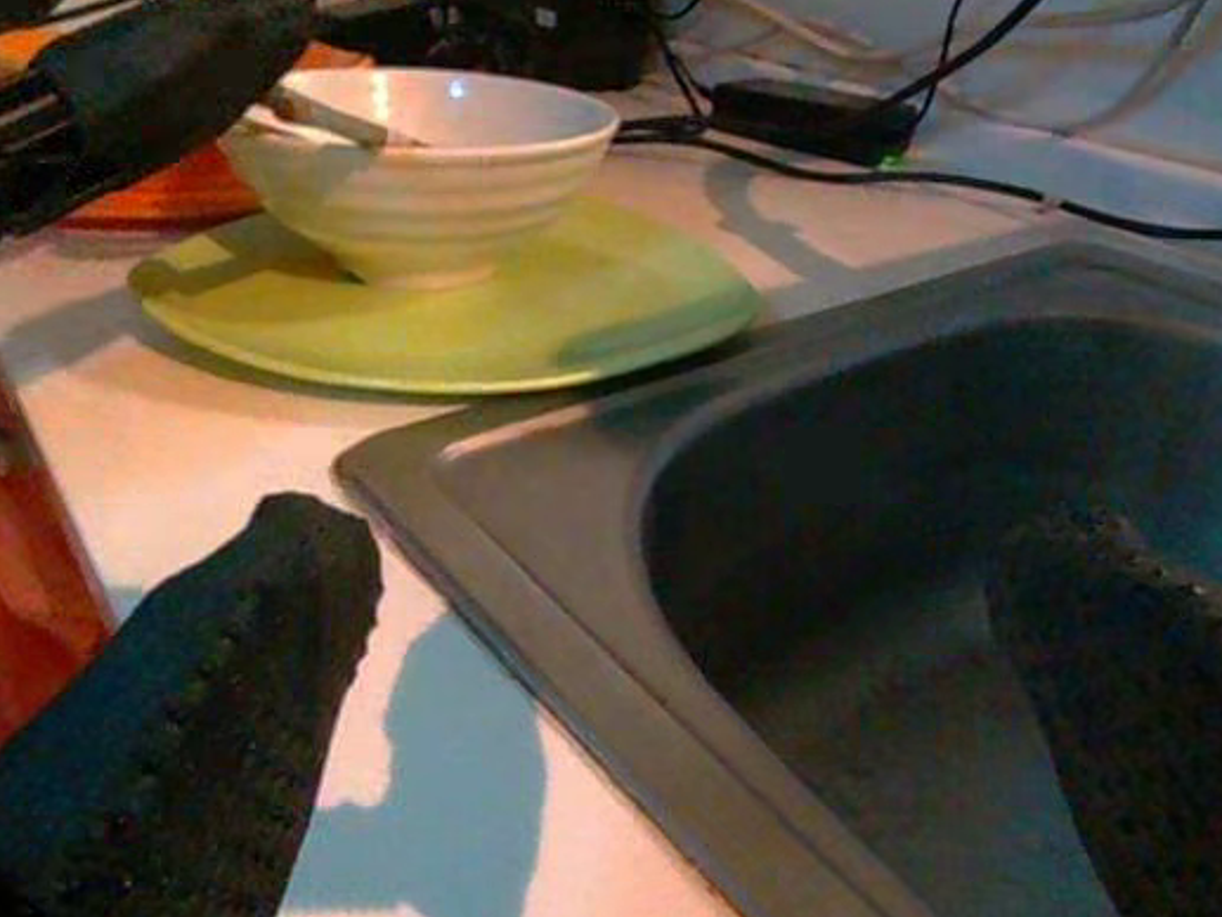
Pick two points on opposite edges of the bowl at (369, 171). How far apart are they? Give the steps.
Physical size ~ 11.9 cm
Opposite edges: (228, 158), (577, 192)
Apparent size = sqrt((577 - 228)**2 + (192 - 158)**2) = 351 px
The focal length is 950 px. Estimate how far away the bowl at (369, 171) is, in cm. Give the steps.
Distance from the camera = focal length * physical size / apparent size = 950 * 11.9 / 351 = 32.2 cm
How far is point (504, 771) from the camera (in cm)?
18.4
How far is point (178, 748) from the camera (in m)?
0.06
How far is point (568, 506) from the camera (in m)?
0.26
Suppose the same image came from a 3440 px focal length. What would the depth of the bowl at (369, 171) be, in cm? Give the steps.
Distance from the camera = focal length * physical size / apparent size = 3440 * 11.9 / 351 = 116.6 cm
